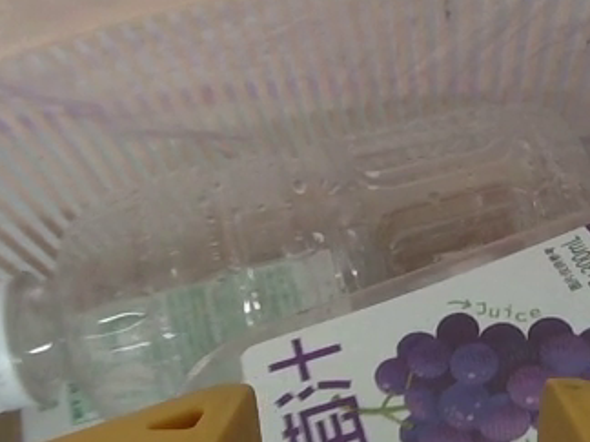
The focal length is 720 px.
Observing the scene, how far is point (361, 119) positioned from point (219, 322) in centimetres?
7.5

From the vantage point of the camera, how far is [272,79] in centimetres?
19.8

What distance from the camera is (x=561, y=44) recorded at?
172 mm

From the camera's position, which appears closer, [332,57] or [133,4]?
[133,4]

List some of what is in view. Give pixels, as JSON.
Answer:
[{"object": "clear grape-label bottle", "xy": [452, 406]}]

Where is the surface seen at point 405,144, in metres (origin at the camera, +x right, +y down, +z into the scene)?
(0.036, -0.025, 0.231)

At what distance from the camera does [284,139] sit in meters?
0.222

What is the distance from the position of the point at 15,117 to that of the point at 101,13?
0.123ft

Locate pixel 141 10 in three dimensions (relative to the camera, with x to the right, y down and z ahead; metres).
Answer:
(-0.035, -0.049, 0.168)

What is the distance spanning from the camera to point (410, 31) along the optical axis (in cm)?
18.5

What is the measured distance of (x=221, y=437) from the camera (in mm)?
80

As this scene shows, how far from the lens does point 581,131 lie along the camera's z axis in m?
0.198

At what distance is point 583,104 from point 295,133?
0.282 ft

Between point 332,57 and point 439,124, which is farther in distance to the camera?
point 439,124

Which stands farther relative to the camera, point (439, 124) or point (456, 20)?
point (439, 124)

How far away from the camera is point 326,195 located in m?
0.219

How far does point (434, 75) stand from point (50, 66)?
10.0cm

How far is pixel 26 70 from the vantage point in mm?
172
